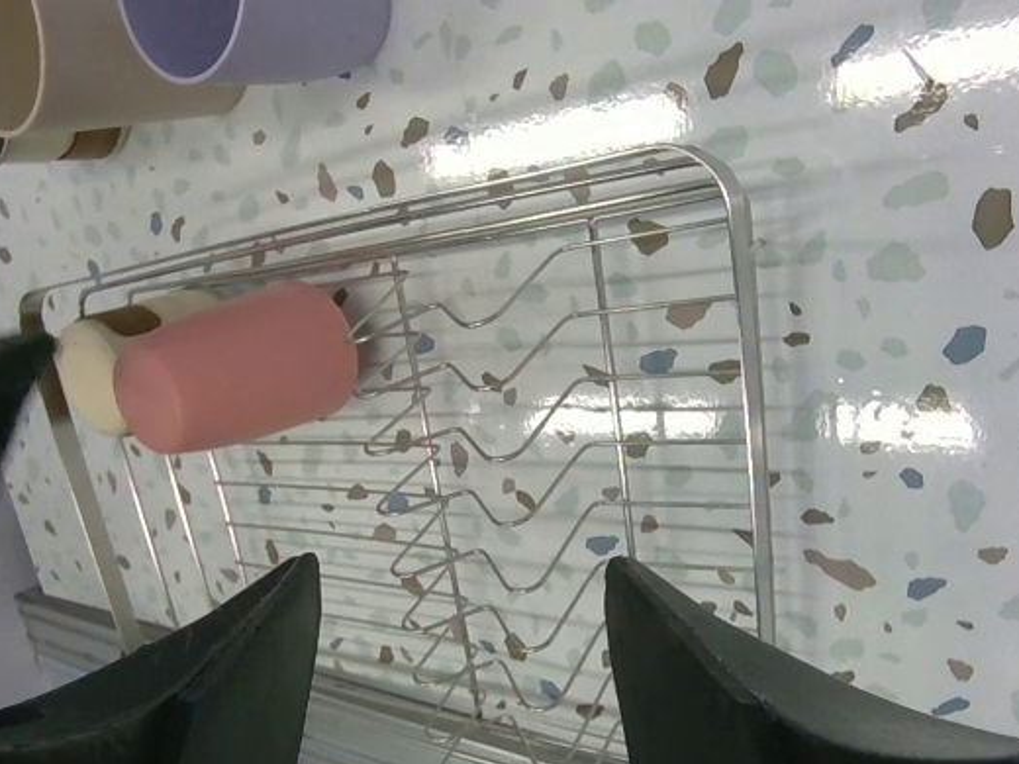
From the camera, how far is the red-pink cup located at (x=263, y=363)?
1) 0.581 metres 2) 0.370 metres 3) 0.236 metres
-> 2
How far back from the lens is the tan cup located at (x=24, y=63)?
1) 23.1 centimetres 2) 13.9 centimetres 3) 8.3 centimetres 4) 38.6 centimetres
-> 4
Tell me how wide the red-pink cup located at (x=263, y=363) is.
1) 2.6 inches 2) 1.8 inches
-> 1
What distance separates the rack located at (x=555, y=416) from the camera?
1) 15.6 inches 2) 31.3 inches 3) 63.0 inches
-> 1
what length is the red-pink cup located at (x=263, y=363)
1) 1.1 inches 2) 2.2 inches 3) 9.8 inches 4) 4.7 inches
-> 4
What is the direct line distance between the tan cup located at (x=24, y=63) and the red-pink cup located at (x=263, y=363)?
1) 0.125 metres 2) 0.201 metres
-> 2
